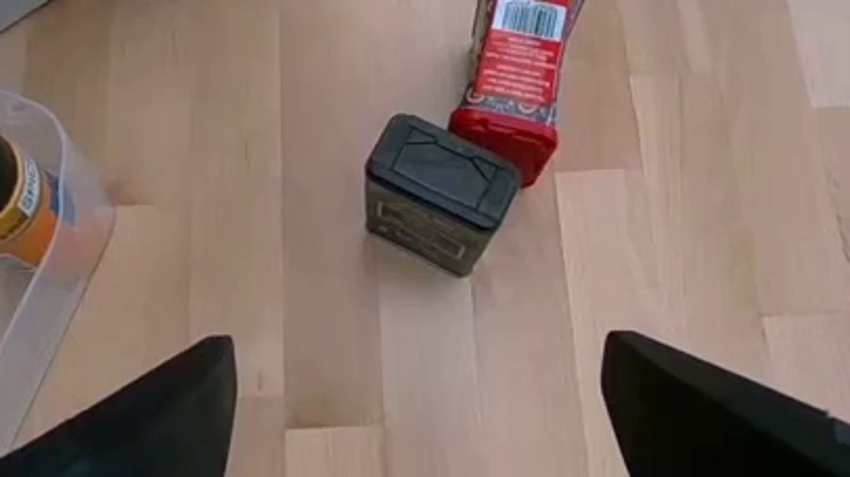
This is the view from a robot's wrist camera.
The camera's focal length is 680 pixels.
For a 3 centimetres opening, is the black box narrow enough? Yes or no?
No

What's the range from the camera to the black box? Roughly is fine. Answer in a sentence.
The scene depth at the black box is 27 centimetres.

